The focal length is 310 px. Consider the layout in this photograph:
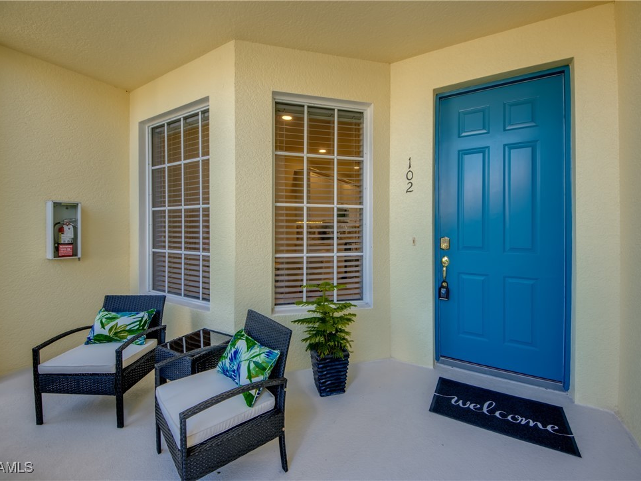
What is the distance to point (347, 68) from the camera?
2.87 meters

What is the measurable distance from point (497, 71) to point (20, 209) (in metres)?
4.23

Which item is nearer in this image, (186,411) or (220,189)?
(186,411)

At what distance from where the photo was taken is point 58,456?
1756 mm

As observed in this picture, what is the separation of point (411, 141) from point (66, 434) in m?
3.36

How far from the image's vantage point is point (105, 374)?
205 cm

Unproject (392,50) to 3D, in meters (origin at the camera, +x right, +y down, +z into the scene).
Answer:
(0.63, -1.66, 2.76)

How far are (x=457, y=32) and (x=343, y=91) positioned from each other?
1001 mm

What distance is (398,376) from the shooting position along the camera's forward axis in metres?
2.73

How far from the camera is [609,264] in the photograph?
7.28 ft

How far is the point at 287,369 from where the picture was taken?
279cm

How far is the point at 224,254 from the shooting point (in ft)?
8.99

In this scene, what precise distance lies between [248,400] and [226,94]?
2.38m

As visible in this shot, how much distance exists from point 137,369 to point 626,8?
4.05m

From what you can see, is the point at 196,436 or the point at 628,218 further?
the point at 628,218

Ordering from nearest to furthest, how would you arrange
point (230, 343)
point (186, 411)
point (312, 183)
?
point (186, 411), point (230, 343), point (312, 183)

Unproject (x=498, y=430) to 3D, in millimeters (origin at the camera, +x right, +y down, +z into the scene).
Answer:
(1137, 1216, 2022)

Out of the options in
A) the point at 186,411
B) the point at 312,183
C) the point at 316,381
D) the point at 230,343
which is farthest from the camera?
the point at 312,183

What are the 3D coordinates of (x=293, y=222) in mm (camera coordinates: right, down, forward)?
(-254, -164, 2911)

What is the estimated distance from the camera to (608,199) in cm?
222

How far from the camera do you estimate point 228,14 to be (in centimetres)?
228

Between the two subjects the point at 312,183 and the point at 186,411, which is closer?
the point at 186,411

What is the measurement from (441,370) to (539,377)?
0.74 m
